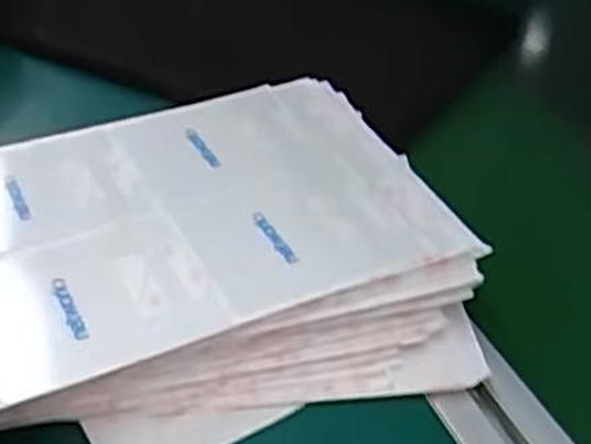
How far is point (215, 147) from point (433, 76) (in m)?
0.374

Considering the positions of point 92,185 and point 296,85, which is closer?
point 92,185

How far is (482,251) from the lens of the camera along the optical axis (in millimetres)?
365

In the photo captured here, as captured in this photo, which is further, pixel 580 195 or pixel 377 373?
pixel 580 195

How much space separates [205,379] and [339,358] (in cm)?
5.5

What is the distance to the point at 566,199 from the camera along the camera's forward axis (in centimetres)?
78.6

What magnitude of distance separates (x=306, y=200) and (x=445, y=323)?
83 millimetres

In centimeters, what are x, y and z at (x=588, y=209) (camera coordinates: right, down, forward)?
(27.2, -1.2, 78.7)

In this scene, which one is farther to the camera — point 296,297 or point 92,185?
point 92,185

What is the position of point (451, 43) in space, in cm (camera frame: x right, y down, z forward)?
(13.3, -15.2, 71.7)

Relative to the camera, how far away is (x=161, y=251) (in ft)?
1.169

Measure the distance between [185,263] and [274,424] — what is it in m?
0.075

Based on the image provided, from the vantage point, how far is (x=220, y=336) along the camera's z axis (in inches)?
12.85

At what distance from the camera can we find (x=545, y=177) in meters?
0.778

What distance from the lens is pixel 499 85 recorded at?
0.720 m

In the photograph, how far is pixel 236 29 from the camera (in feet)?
2.406

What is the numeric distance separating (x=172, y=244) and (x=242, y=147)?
79 millimetres

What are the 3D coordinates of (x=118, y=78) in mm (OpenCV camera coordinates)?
(-113, -91, 536)

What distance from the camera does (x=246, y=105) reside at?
45.4 centimetres

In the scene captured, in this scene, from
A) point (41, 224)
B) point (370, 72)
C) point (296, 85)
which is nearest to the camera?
point (41, 224)

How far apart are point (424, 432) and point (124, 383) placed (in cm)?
11.7

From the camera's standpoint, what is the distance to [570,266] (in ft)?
2.706

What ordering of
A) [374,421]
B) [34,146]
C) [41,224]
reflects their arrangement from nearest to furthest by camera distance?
1. [374,421]
2. [41,224]
3. [34,146]
